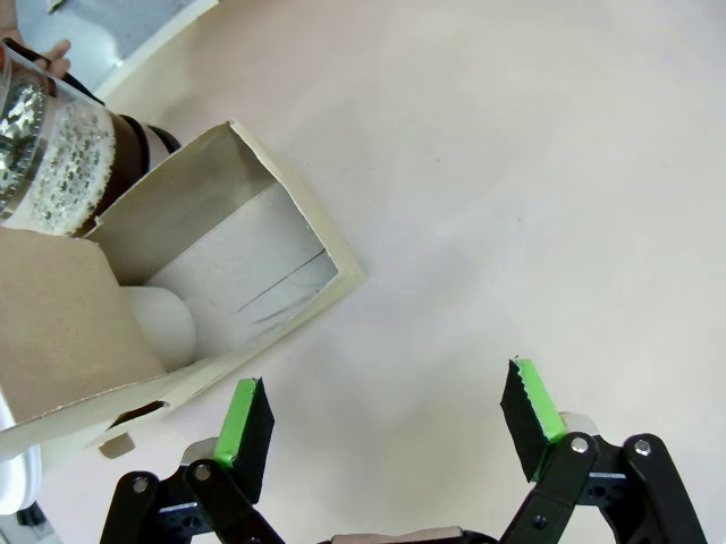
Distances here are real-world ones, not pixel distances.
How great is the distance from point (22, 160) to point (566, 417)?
24.9 centimetres

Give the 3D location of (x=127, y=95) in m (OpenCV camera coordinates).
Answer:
(-0.194, -0.151, 0.278)

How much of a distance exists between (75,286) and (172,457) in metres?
0.173

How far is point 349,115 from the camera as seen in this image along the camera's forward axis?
0.818 ft

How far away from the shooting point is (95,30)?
1405 mm

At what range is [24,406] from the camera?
8.4 centimetres

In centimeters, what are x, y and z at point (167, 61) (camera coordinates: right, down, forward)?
(-15.8, -17.5, 27.5)

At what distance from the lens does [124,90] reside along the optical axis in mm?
279

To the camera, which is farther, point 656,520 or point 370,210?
point 370,210

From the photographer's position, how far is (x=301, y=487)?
24.1 cm

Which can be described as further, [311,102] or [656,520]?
[311,102]

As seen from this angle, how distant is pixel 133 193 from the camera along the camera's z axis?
0.169 meters

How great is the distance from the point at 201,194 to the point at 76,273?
0.281ft

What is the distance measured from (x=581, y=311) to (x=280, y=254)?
187mm

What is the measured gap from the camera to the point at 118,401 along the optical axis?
0.134m

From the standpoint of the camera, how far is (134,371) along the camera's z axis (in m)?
0.143

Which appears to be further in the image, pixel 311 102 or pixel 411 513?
pixel 311 102

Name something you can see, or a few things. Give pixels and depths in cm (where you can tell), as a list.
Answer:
- glass jug (52, 147)
- carrier (214, 194): 21.9 cm
